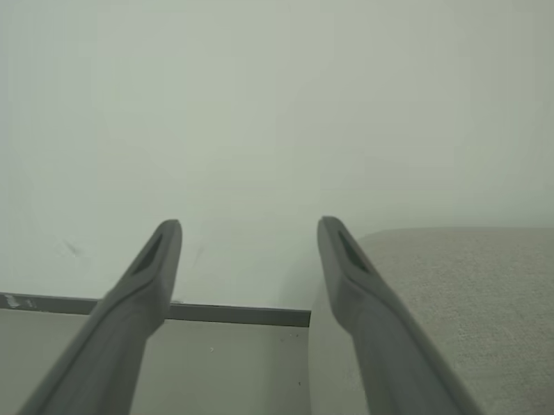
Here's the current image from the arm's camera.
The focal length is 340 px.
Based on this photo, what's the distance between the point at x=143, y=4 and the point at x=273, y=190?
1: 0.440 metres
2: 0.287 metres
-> 2
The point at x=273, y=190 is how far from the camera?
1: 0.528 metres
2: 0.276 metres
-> 1
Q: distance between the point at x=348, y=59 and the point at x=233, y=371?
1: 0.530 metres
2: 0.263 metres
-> 1
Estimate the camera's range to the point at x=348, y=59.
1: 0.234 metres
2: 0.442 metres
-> 2
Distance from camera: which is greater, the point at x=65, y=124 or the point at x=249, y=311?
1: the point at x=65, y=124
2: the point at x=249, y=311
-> 2
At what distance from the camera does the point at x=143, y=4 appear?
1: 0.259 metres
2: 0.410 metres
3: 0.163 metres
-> 2
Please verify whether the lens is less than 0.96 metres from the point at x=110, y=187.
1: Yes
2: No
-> 1
